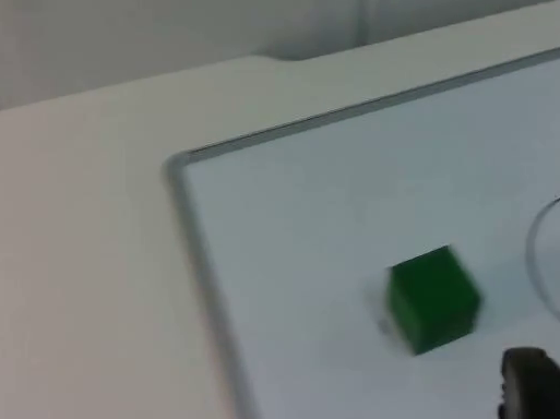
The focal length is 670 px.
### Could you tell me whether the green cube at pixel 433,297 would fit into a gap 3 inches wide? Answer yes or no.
Yes

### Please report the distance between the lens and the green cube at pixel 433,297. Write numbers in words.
Eighteen inches

